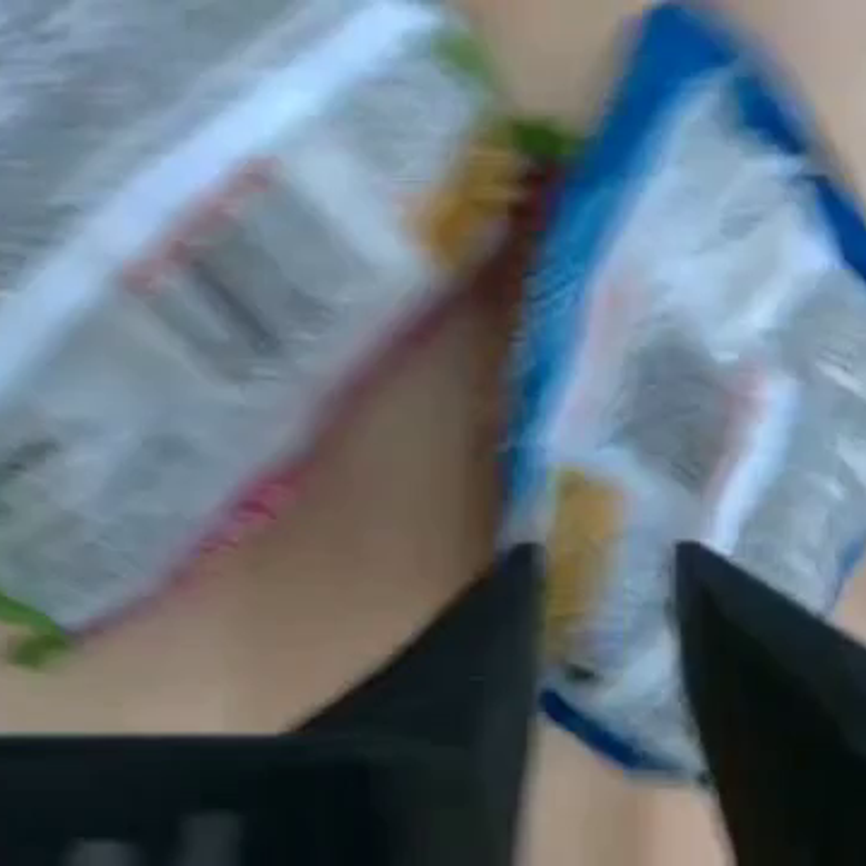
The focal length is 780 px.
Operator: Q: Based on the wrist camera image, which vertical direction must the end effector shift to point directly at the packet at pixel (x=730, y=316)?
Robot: up
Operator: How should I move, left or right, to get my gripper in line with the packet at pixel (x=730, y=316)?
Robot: right
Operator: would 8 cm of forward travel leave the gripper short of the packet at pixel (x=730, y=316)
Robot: no
